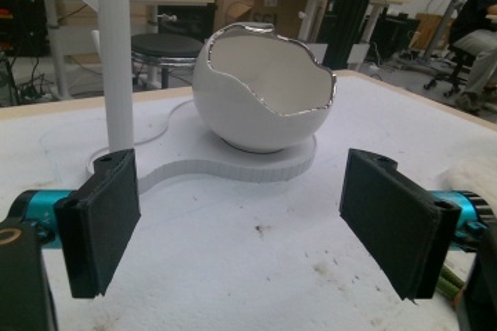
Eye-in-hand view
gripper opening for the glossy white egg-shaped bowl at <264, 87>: 12 centimeters
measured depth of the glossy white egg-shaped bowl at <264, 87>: 34 centimeters
